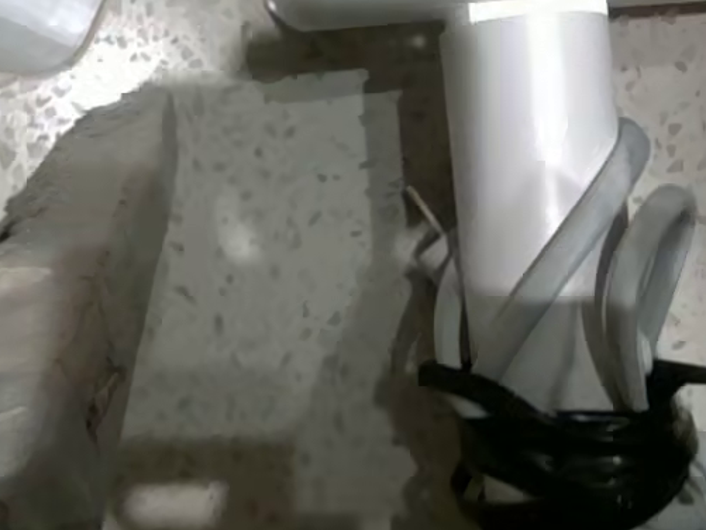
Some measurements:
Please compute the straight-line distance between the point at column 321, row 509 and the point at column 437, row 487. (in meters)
0.030 meters
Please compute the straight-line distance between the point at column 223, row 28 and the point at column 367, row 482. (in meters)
0.116 meters
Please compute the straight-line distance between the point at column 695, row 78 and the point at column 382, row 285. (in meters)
0.099 meters
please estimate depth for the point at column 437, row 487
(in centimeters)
23.5 centimeters
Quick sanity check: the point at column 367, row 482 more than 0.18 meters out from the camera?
yes
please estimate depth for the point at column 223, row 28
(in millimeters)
209 millimeters
